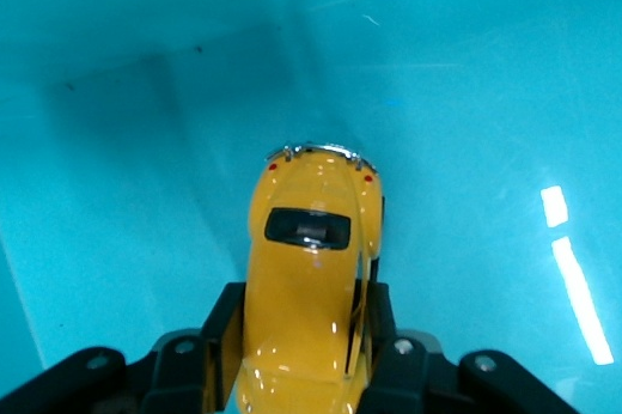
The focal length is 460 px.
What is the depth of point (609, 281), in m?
0.175
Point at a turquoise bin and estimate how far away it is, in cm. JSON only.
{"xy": [492, 23], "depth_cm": 16.9}
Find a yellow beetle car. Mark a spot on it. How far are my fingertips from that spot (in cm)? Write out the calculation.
Where the fingertips would meet: at (308, 310), depth ~ 16.4 cm
Yellow beetle car: at (316, 217), depth ~ 14.5 cm
Forward = object depth - fingertip depth = 14.5 - 16.4 = -1.9 cm
Right of the fingertips ~ 0.4 cm
Down from the fingertips ~ -3.6 cm
Distance = sqrt(forward**2 + right**2 + down**2) = sqrt((-1.9)**2 + 0.4**2 + (-3.6)**2) = 4.1 cm
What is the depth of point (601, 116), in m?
0.167
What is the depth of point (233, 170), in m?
0.189
